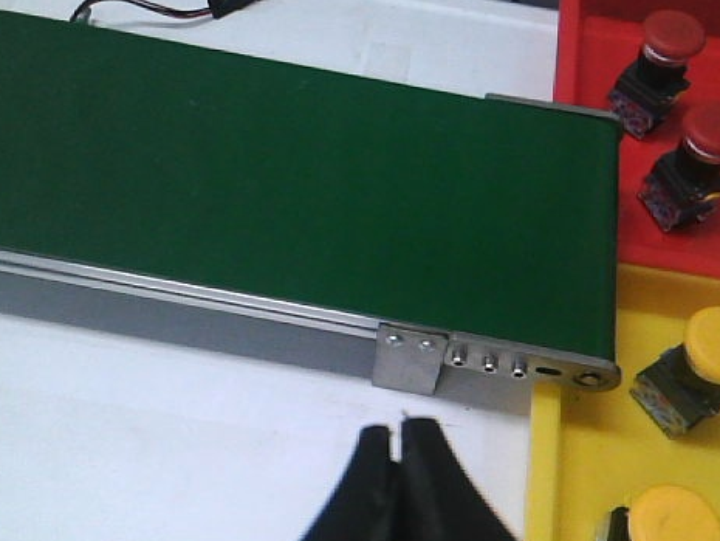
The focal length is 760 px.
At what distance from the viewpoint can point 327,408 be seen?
1.325ft

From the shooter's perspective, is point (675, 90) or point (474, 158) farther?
point (675, 90)

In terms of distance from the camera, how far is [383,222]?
380mm

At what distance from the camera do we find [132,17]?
1.786ft

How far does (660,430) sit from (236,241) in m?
0.241

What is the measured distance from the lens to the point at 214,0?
1.793 ft

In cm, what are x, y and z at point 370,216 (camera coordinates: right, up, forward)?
(0.5, 2.7, 38.2)

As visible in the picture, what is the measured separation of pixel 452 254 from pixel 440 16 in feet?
0.857

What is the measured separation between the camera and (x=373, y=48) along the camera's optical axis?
0.541 m

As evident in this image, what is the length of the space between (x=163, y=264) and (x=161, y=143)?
0.241 feet

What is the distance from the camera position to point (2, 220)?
0.373m

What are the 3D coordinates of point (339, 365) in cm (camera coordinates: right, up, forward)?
(-1.1, -5.2, 41.7)

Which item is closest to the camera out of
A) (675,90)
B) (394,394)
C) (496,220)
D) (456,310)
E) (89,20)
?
(456,310)

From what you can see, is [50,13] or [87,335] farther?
[50,13]

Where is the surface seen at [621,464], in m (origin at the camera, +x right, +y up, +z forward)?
(0.135, -0.100, 0.389)

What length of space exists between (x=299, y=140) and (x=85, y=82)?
0.394 feet

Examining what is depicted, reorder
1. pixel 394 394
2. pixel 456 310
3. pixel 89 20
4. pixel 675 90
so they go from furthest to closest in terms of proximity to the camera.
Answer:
pixel 89 20, pixel 675 90, pixel 394 394, pixel 456 310

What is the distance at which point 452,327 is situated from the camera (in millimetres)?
351

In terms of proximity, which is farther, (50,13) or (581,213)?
(50,13)

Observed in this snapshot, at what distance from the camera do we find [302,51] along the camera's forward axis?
1.760 ft

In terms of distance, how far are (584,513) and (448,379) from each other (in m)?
0.096

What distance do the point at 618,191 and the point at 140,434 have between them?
0.910ft

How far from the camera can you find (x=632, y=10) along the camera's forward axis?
1.818 feet
